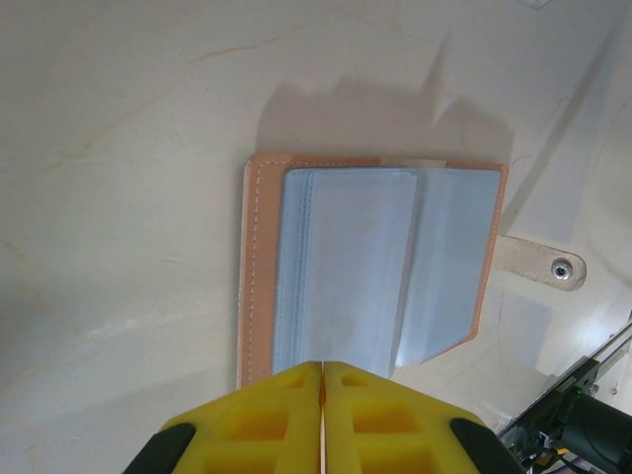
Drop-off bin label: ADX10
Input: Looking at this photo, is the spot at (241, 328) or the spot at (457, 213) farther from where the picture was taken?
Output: The spot at (457, 213), by depth.
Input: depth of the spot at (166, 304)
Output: 114 millimetres from the camera.
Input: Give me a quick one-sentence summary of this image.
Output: A yellow two-fingered gripper is over an open tan holder with clear plastic sleeves and a snap strap, lying on a pale, marbled surface.
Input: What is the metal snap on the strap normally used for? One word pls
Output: Fastening
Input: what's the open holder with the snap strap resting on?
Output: It's lying on a pale, marbled surface.
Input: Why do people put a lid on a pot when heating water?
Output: A lid traps heat and steam, so the water boils faster.
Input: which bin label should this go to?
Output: Bin ADX10
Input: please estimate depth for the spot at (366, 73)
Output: Around 139 millimetres.
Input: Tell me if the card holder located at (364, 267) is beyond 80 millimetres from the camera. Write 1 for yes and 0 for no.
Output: 1
